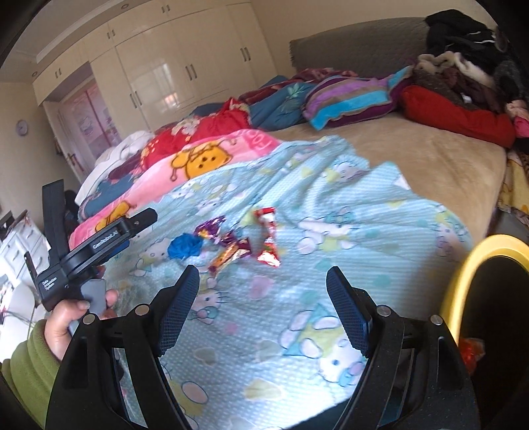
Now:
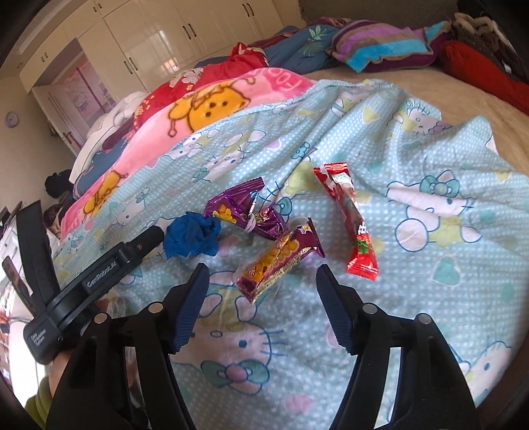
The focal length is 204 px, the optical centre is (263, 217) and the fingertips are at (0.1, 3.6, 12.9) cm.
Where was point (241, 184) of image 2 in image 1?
[216, 218]
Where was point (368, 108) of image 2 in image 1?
[306, 167]
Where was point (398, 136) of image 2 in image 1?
[319, 187]
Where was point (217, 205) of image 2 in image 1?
[201, 229]
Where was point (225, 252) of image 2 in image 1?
[203, 255]
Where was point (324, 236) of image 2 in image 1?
[256, 247]
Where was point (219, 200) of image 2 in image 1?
[202, 227]
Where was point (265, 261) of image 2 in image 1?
[221, 256]
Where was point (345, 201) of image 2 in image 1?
[267, 229]
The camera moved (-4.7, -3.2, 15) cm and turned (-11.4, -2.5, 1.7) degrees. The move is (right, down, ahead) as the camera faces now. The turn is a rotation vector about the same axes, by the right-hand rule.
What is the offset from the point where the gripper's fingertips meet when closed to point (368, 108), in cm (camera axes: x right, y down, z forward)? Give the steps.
In image 1: (306, 167)
Lens distortion: too large to triangulate
Depth ≈ 23.3 cm
Right of the camera ≈ 15.3 cm
Down from the camera ≈ -15.7 cm
From the fingertips = (right, down, depth) - fingertips = (15.3, -15.7, 23.3) - (0.1, 3.6, 12.9) = (15.2, -19.3, 10.4) cm
Between the fingers? no
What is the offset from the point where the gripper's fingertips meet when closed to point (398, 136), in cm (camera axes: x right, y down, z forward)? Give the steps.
In image 1: (319, 187)
Lens distortion: too large to triangulate
Depth ≈ 19.1 cm
Right of the camera ≈ 16.3 cm
Down from the camera ≈ -9.7 cm
From the fingertips = (right, down, depth) - fingertips = (16.3, -9.7, 19.1) - (0.1, 3.6, 12.9) = (16.2, -13.3, 6.2) cm
Between the fingers? no
